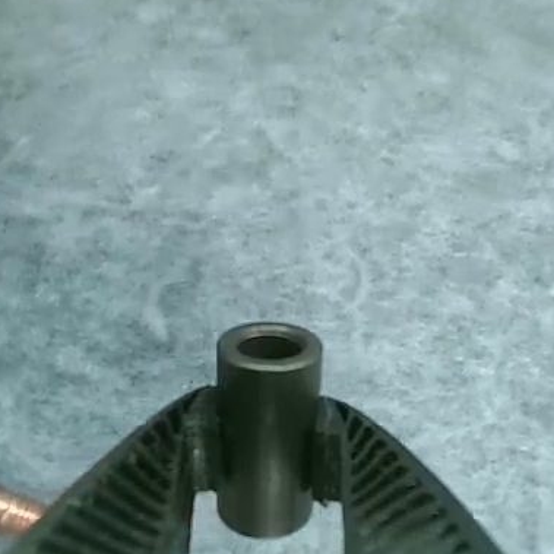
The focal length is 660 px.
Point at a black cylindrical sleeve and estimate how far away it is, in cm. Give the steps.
Position in the image: (269, 373)
Edge pixels: (265, 537), (270, 323)
Apparent span = √((270 − 265)² + (537 − 323)²) = 214 px
Physical span ≈ 3.8 cm
Distance from the camera = focal length × physical span ÷ apparent span = 660 × 3.8 ÷ 214 = 11.7 cm
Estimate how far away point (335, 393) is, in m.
0.17
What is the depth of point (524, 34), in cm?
17.9
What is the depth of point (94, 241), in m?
0.17
